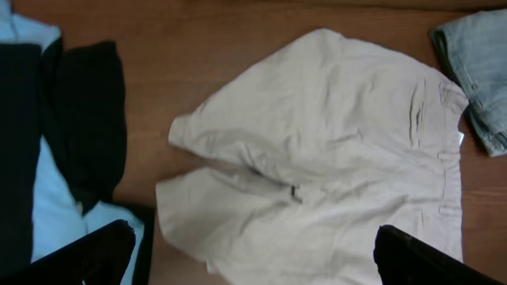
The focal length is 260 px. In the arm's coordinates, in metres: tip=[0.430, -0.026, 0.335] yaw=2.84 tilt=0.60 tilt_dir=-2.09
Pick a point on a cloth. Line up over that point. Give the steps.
Cloth: pixel (335, 118)
Where the gripper would land: (223, 188)
Error right in the image ~ 0.203 m
Error up in the image ~ 0.128 m
Image right, in the arm's axes = (cos(yaw), sin(yaw)) = (cos(2.84), sin(2.84)) = (-0.955, 0.297)
Image up, in the arm's axes = (-sin(yaw), cos(yaw)) = (-0.297, -0.955)
Move = error right * image right + error up * image up = 0.203 * (-0.955, 0.297) + 0.128 * (-0.297, -0.955) = (-0.232, -0.062) m
Goal = tip + move = (0.430, -0.026) + (-0.232, -0.062) = (0.198, -0.088) m
Distance to move = sqrt((-0.232)**2 + (-0.062)**2) = 0.240 m
Lined up to begin with (within 0.02 m)? 0.240 >= 0.02, so no
